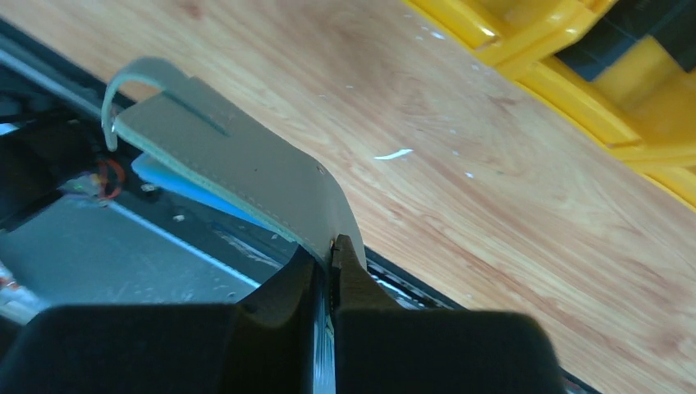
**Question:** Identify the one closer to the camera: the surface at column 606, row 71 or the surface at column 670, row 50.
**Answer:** the surface at column 670, row 50

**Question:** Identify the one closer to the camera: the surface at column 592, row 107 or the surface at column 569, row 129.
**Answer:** the surface at column 592, row 107

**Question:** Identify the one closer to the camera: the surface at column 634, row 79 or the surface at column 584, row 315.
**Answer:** the surface at column 634, row 79

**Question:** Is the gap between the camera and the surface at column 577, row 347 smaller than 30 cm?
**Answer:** no

